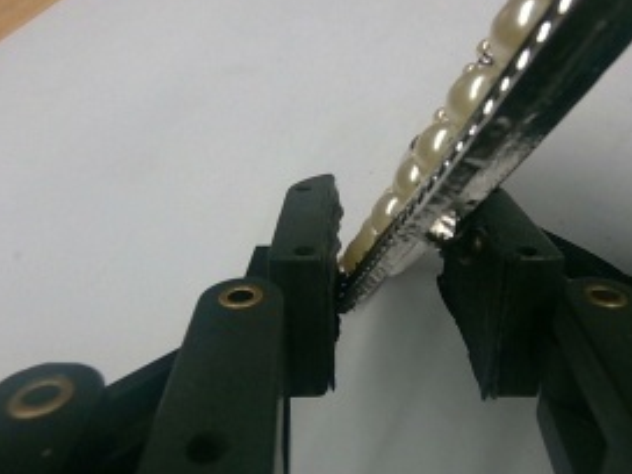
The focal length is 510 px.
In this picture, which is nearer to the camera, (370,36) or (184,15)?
(370,36)

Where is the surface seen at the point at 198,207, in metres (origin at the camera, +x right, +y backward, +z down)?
(-0.044, -0.195, -0.011)

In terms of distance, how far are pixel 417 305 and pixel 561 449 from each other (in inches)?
3.33

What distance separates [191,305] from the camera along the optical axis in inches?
6.71

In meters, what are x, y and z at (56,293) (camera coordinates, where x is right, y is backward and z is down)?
(-0.089, -0.183, 0.020)

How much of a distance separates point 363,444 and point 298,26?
0.684ft

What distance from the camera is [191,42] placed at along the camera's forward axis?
265 mm

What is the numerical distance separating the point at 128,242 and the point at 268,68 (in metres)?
0.108

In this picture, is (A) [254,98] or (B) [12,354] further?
(A) [254,98]

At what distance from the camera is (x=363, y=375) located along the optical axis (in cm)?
14.7

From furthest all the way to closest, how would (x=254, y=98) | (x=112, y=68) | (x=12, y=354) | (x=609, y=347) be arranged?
(x=112, y=68)
(x=254, y=98)
(x=12, y=354)
(x=609, y=347)

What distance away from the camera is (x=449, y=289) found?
4.49 inches

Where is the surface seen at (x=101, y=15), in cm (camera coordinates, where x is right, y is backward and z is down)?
(-12.0, -29.4, -12.5)

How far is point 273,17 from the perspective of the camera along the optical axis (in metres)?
0.270

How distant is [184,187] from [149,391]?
0.139m

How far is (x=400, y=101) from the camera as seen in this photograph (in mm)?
215

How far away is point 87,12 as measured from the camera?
11.71 inches

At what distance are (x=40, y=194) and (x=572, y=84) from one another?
8.27 inches

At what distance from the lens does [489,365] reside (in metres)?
0.087

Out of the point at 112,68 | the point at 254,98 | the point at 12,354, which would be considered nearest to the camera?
the point at 12,354

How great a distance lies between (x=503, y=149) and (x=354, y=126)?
147 mm

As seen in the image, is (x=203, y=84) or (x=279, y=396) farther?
(x=203, y=84)

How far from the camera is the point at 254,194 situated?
0.195 meters
